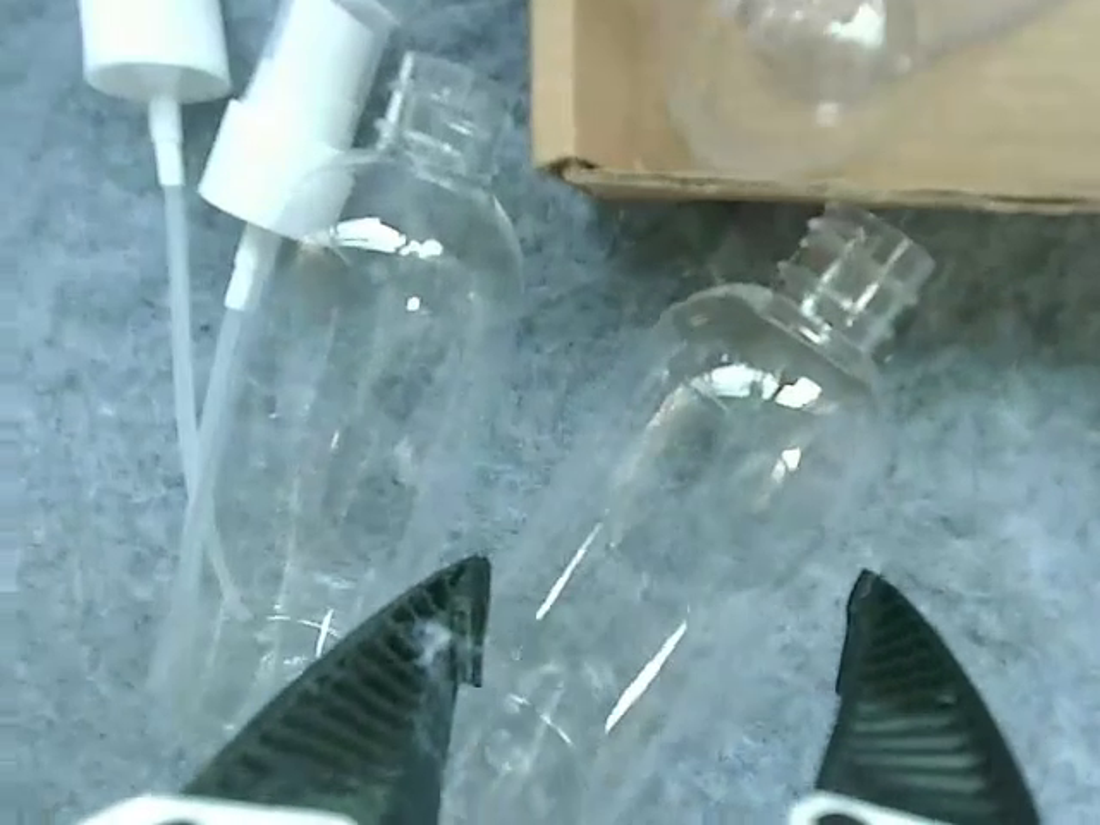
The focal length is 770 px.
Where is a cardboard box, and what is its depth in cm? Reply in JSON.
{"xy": [999, 124], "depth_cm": 11.5}
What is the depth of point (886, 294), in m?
0.123
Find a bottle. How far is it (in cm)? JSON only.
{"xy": [693, 499], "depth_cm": 14.0}
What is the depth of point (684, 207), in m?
0.128
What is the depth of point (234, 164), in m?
0.123
